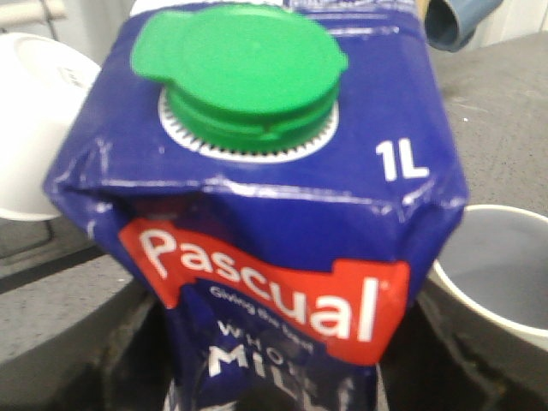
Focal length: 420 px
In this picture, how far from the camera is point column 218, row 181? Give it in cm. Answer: 6.2 cm.
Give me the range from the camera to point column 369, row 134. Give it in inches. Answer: 2.6 in.
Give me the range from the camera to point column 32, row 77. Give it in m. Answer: 0.230 m.
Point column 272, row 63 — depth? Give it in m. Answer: 0.063 m.
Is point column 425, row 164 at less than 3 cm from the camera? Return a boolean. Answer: False
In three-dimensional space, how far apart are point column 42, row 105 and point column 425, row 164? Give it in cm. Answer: 23.6 cm.
